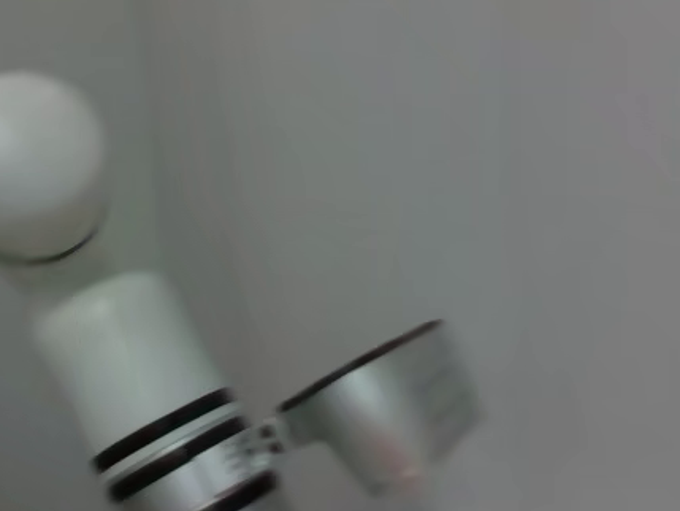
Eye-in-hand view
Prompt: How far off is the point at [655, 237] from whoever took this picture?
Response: I'd estimate 0.567 m.

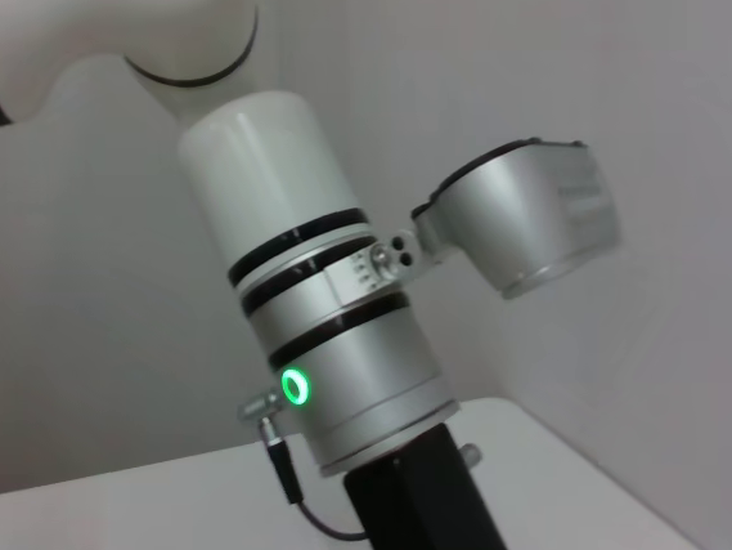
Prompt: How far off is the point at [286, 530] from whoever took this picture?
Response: I'd estimate 0.648 m.

